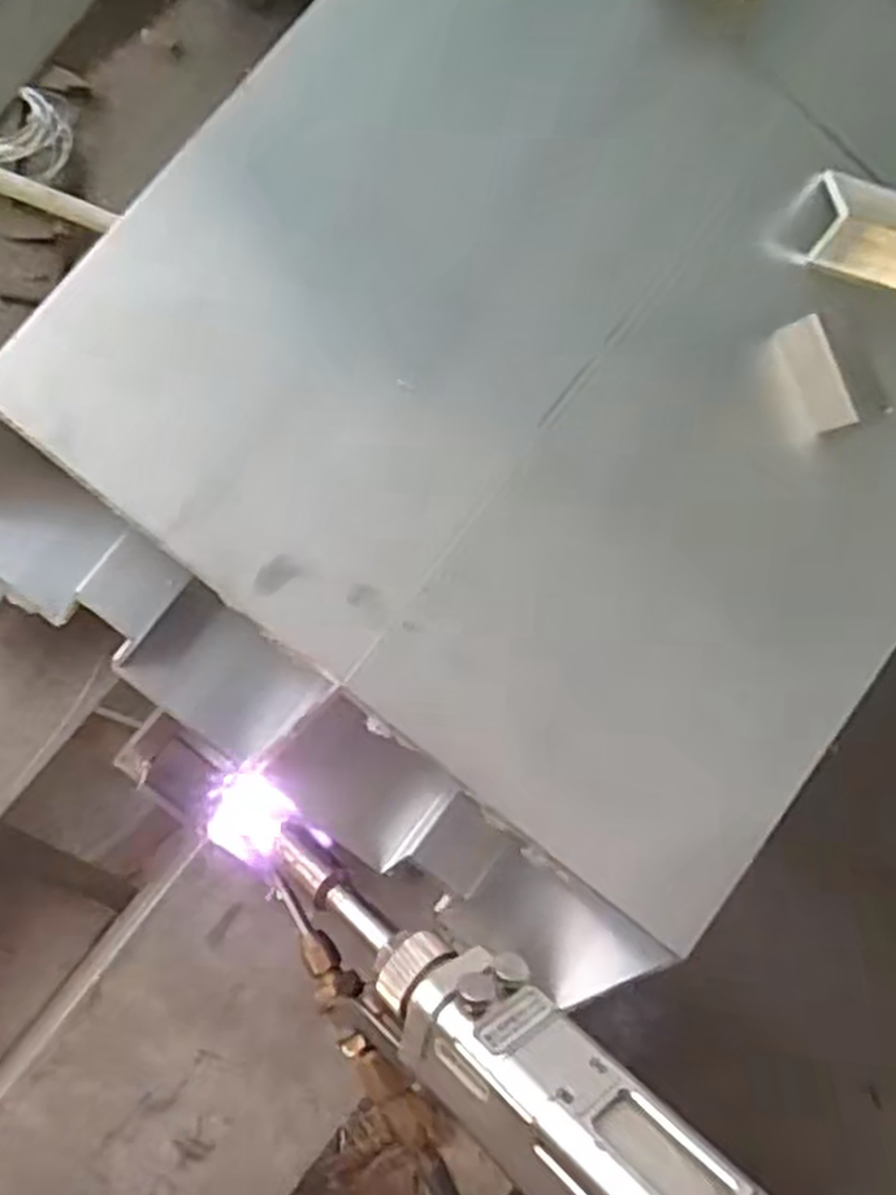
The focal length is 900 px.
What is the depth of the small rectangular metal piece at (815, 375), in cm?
31.4
